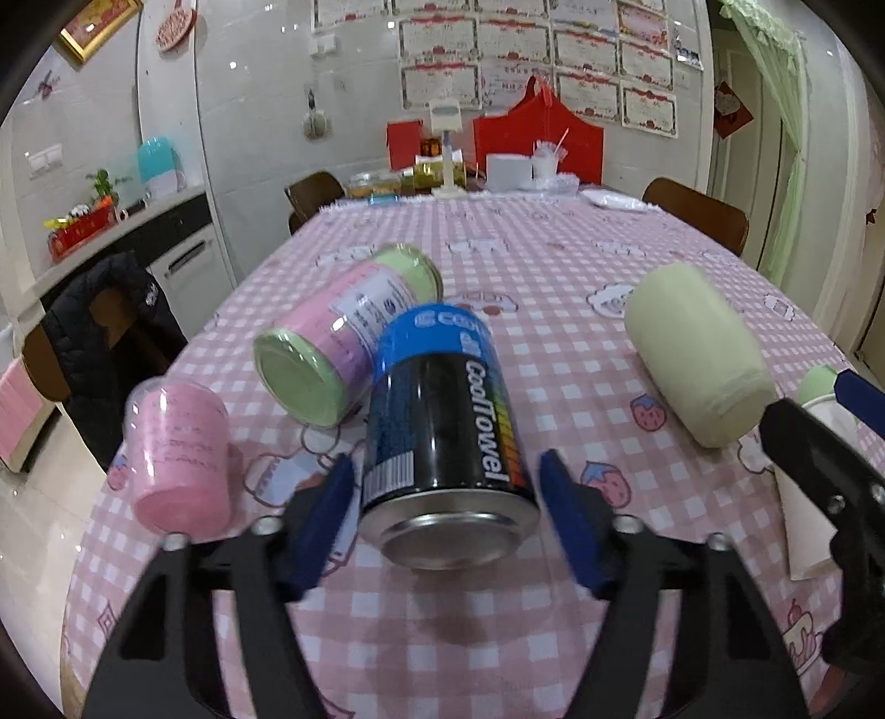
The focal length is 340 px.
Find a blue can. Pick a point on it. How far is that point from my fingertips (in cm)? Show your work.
Where the fingertips would meet: pixel (445, 459), depth ≈ 13.1 cm
Blue can: pixel (447, 483), depth ≈ 9.5 cm
Ahead = object depth - fingertip depth = 9.5 - 13.1 = -3.6 cm
Right of the fingertips ≈ 0.1 cm
Down from the fingertips ≈ -0.2 cm
Total distance = √(ahead² + right² + down²) = √((-3.6)² + 0.1² + (-0.2)²) = 3.6 cm
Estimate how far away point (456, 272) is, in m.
0.361
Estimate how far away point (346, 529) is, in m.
0.147
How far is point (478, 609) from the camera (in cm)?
11.5
